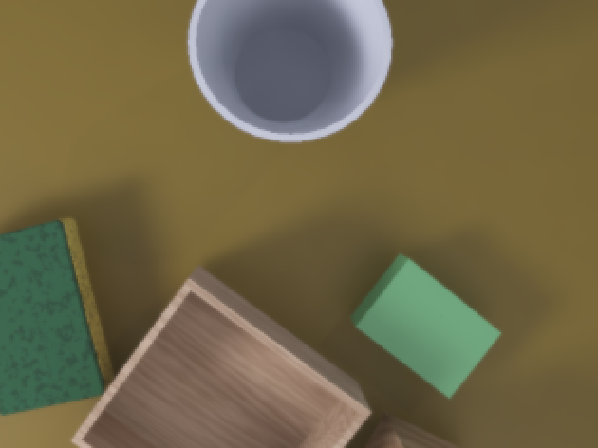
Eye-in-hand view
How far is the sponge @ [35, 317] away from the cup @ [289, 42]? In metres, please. 0.201 metres
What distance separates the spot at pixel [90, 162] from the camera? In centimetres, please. 43.6 centimetres
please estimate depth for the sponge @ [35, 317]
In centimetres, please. 40.6 centimetres
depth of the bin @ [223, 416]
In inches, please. 17.5 inches
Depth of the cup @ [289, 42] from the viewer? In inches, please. 17.1 inches
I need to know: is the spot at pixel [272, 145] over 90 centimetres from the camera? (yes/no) no
